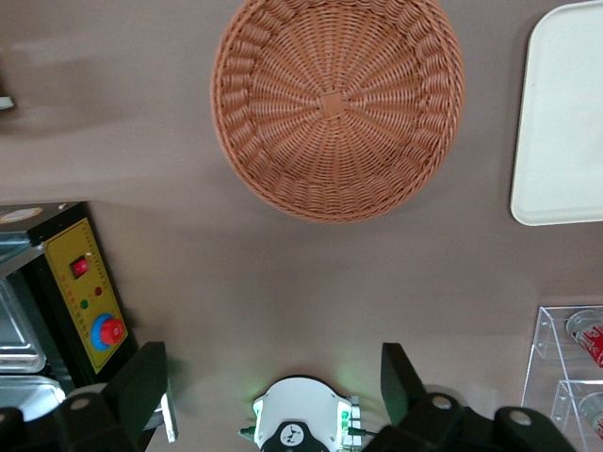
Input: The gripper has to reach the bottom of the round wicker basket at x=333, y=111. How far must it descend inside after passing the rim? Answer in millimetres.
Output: 47 mm
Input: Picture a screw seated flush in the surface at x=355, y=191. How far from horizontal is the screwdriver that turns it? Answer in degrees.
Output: 40°
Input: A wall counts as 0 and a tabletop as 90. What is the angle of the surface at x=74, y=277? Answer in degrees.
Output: 1°
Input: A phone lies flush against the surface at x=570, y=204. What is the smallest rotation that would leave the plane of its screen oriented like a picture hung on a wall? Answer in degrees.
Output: 90°
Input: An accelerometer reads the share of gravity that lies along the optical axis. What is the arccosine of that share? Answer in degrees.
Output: 24°
